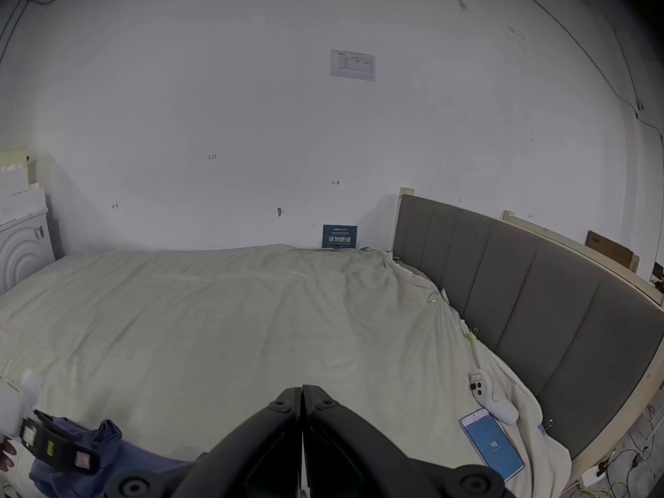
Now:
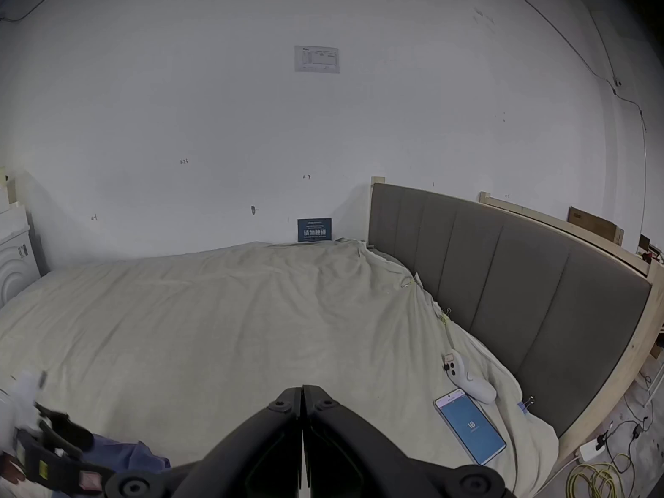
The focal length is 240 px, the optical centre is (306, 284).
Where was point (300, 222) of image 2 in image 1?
[325, 227]
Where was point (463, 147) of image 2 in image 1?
[491, 165]
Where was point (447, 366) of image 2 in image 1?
[473, 386]
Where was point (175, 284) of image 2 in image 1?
[196, 281]
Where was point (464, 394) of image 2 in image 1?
[488, 414]
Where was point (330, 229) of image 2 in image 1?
[355, 237]
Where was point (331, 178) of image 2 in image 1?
[360, 186]
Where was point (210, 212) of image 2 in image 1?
[235, 210]
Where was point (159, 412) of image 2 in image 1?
[178, 415]
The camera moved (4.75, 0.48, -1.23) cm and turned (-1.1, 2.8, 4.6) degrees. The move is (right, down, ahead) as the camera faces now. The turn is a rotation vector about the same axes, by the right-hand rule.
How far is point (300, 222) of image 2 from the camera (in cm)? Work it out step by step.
Same point in image 1: (325, 227)
Lens distortion: small
With the camera's turn undone = (325, 227) rotated by (1.1, -2.8, -4.6) degrees = (308, 221)
Disparity in x = 308 - 300 = 8 px, too small to triangulate
Depth by eye: about 121.1 cm
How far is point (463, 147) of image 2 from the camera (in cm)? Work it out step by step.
Same point in image 1: (491, 165)
Lens distortion: too large to triangulate
Depth by eye: about 109.2 cm
